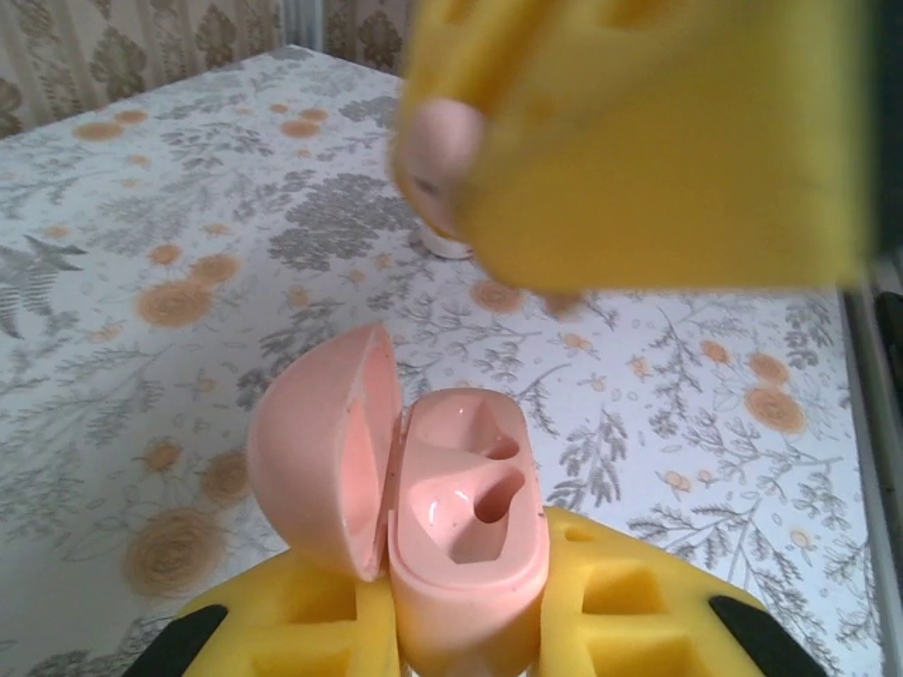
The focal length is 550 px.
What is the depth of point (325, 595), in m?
0.07
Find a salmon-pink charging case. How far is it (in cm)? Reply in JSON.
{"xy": [356, 483], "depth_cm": 6.7}
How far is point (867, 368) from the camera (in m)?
0.41
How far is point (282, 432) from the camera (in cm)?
6.5
